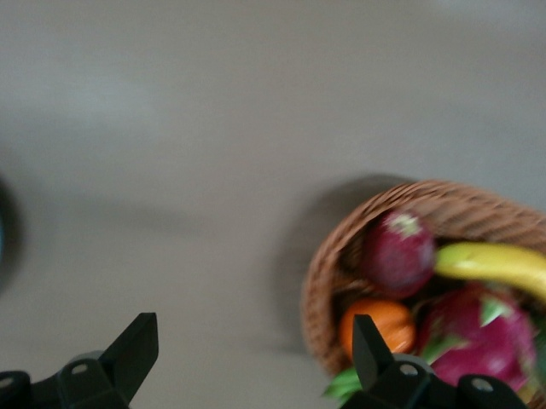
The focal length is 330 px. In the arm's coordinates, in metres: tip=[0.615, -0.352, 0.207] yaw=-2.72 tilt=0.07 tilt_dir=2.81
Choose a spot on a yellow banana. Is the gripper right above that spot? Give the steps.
Yellow banana: pixel (514, 266)
Spot straight below the gripper: (256, 238)
Offset right in the image ≈ 0.258 m
Offset up in the image ≈ -0.025 m
Image right, in the arm's axes = (cos(yaw), sin(yaw)) = (cos(-2.72), sin(-2.72)) = (-0.912, -0.409)
Image up, in the arm's axes = (-sin(yaw), cos(yaw)) = (0.409, -0.912)
Move = offset right × image right + offset up × image up = 0.258 × (-0.912, -0.409) + (-0.025) × (0.409, -0.912) = (-0.246, -0.083) m
New position = tip + move = (0.615, -0.352) + (-0.246, -0.083) = (0.369, -0.435) m
Length of the move = √((-0.246)² + (-0.083)²) = 0.260 m
Lined up (within 0.02 m)? 0.260 ≥ 0.02, so no
